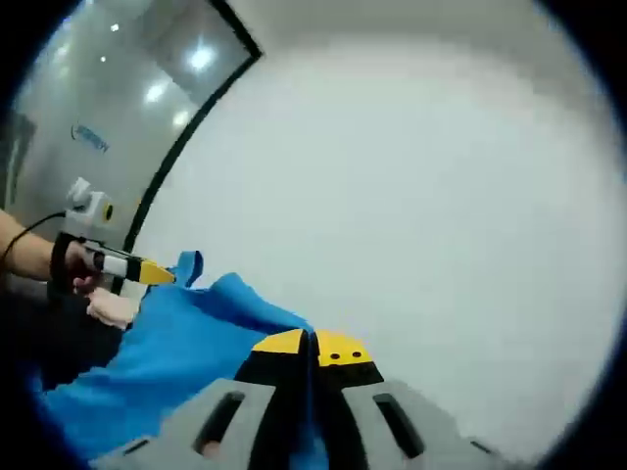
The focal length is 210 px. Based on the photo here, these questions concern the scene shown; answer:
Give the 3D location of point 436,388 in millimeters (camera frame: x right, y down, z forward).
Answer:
(225, 279, 245)

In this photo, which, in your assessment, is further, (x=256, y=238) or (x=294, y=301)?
(x=256, y=238)

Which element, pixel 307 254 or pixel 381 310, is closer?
pixel 381 310

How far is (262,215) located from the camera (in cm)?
49.2

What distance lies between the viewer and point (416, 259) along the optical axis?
0.346m

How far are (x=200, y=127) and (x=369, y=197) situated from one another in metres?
0.898

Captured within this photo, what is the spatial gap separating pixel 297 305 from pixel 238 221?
265mm

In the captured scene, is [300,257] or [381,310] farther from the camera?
[300,257]

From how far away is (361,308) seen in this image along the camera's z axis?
0.350 metres

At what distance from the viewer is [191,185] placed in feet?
2.143

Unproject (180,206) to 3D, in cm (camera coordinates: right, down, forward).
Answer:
(-47.5, -10.3, 63.8)

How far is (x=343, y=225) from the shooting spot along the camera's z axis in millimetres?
417

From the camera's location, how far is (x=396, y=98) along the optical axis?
49.2cm

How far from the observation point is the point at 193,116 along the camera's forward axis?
816 millimetres

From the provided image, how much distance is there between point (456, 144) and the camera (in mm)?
388

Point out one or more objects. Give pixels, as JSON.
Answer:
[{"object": "blue cloth", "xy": [167, 362]}, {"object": "black-framed glass panel", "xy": [118, 108]}]

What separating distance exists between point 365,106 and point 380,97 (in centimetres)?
6.8

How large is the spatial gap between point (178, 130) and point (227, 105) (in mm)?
279
